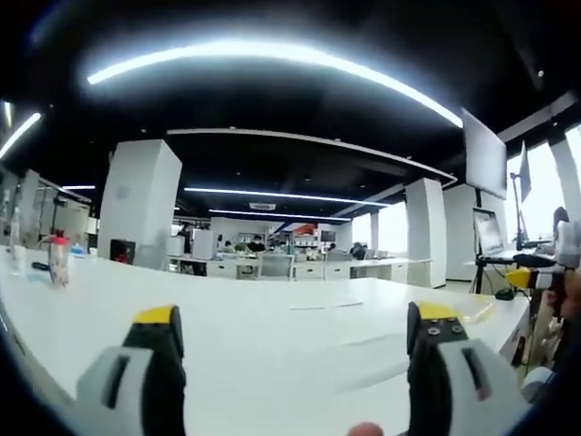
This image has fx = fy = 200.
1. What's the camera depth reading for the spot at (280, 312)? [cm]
58 cm.
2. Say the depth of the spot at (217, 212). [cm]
520 cm.
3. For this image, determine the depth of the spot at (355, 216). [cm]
568 cm.
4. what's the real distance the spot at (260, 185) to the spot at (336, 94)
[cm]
308 cm.
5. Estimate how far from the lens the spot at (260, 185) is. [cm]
473 cm.
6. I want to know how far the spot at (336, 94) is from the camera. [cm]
203 cm.
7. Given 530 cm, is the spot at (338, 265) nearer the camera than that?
Yes.
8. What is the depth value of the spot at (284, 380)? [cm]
22 cm.
